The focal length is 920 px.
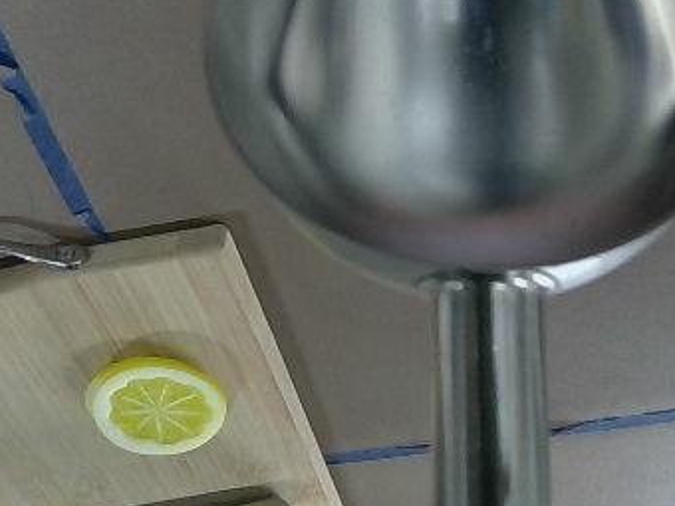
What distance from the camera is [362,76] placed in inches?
4.75

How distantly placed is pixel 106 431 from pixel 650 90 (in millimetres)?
366

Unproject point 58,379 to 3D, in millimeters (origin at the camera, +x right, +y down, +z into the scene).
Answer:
(-130, 59, 445)

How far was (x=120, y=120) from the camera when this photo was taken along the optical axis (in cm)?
36.5

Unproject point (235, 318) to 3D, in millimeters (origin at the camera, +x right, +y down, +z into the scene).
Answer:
(-45, 29, 416)

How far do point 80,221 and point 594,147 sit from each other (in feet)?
1.04

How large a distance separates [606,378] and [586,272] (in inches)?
14.28

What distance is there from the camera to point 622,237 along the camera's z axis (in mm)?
124

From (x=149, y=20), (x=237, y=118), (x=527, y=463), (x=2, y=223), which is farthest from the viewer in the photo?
(x=2, y=223)

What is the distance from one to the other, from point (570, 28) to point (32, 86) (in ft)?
0.93

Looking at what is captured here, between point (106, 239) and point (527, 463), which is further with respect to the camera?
point (106, 239)

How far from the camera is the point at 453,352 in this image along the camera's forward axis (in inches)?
4.53

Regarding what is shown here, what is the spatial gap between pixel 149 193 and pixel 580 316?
20.8cm

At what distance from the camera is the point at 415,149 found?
118mm

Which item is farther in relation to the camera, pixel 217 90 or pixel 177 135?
pixel 177 135

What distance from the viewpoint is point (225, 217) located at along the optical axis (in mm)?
398

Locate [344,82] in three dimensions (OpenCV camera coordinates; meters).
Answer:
(0.001, -0.023, 0.122)

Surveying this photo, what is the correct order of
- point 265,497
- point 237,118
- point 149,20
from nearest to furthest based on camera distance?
point 237,118 → point 149,20 → point 265,497

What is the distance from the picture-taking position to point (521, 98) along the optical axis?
11.6cm

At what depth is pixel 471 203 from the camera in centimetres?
11.8

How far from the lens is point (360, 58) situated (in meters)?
0.12

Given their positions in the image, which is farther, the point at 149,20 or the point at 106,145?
the point at 106,145

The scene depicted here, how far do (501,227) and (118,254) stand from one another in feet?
1.00
